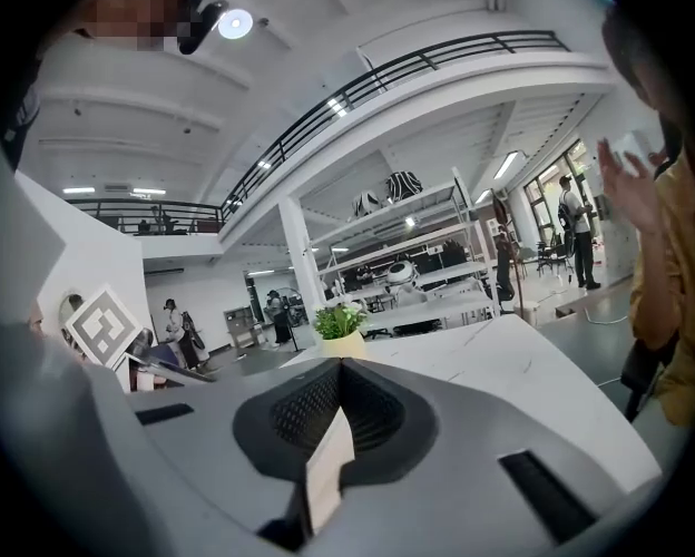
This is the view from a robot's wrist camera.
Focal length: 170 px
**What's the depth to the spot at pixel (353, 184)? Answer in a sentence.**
The distance between the camera and the spot at pixel (353, 184) comes out to 2.80 metres.

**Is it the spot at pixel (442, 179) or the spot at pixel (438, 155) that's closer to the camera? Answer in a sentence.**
Of the spot at pixel (442, 179) and the spot at pixel (438, 155), the shallower in depth is the spot at pixel (438, 155).

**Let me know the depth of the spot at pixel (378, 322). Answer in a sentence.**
The z-distance from the camera to the spot at pixel (378, 322) is 2.08 metres.

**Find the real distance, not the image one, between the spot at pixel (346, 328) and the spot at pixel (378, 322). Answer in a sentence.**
Taking depth into account, the spot at pixel (346, 328) and the spot at pixel (378, 322) are 1.75 metres apart.

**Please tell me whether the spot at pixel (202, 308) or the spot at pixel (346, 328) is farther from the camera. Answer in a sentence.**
Of the two, the spot at pixel (202, 308) and the spot at pixel (346, 328), the farther is the spot at pixel (202, 308).

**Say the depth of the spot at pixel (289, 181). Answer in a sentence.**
Along the camera's viewing axis, the spot at pixel (289, 181) is 2.09 metres out.

